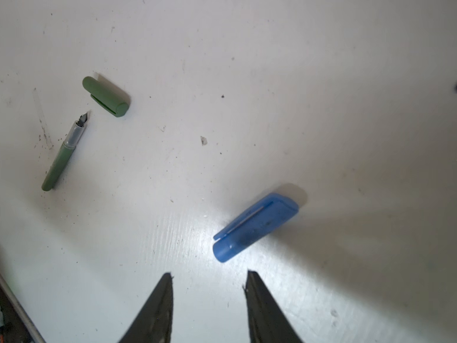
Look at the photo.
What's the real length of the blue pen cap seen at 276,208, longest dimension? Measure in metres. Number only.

0.060

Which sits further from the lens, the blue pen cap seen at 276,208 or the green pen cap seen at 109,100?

green pen cap

